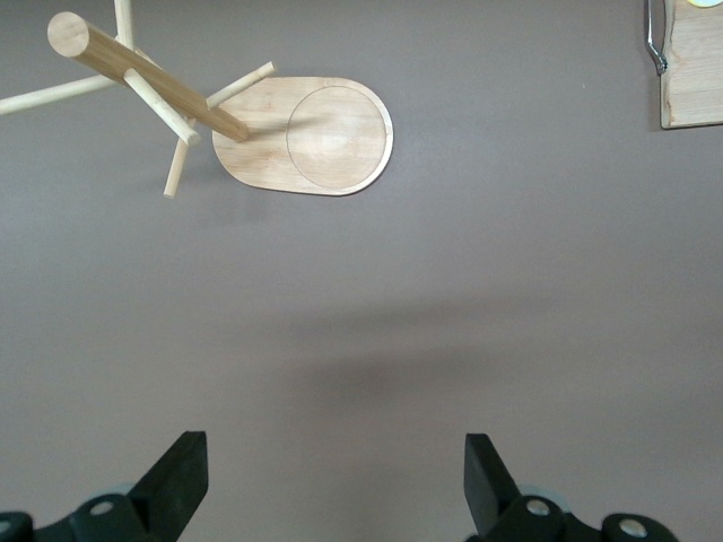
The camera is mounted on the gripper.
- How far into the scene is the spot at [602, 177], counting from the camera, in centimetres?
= 51.8
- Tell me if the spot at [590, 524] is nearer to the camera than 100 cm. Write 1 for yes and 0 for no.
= 1
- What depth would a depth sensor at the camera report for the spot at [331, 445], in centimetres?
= 58.5
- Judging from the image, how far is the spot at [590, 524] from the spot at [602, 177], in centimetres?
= 45.3
